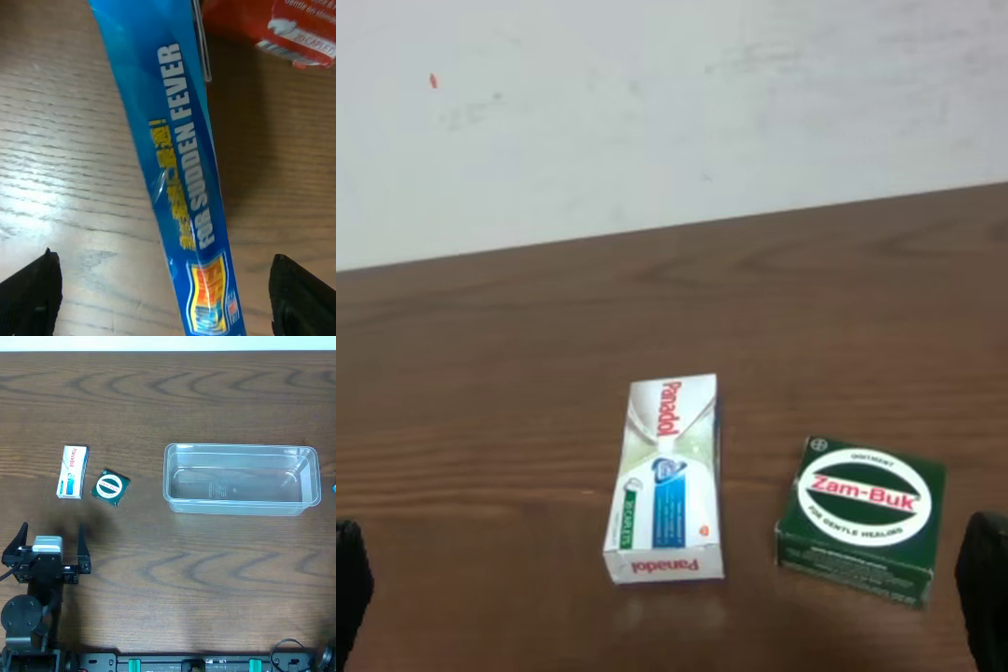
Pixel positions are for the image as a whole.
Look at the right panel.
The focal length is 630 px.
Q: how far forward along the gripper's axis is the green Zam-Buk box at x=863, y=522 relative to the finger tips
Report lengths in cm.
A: Roughly 12.7 centimetres.
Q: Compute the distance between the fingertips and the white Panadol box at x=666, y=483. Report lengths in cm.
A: Roughly 19.6 centimetres.
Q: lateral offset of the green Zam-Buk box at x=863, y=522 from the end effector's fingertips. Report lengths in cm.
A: Right by 9.1 centimetres.
